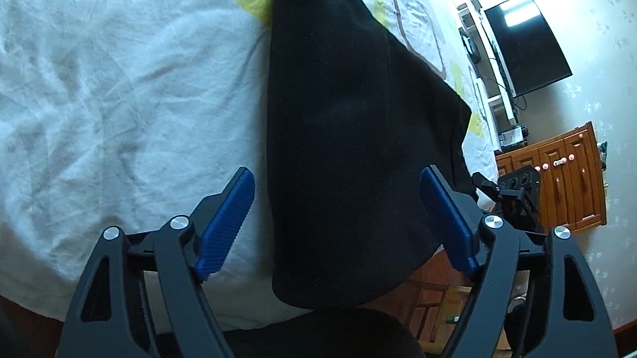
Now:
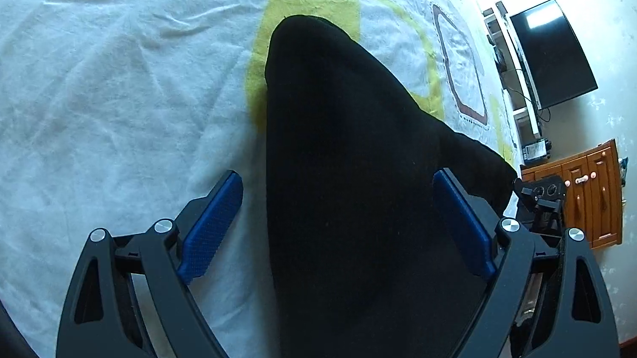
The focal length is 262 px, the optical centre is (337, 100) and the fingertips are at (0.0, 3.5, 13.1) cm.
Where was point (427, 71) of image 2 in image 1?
[374, 11]
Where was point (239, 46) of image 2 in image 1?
out of view
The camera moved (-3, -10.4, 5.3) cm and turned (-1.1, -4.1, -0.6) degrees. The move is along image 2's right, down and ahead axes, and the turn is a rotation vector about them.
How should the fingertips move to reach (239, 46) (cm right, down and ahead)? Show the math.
Match in image 1: out of view, so can't triangulate
Depth by eye ~ 13.6 cm
Right of the camera ~ -5.4 cm
Down from the camera ~ -3.0 cm
Offset = (right, down, depth) - fingertips = (-5.4, -3.0, 13.6) - (0.0, 3.5, 13.1) = (-5.4, -6.5, 0.5) cm
If I closed now, would that point be between the fingertips? no
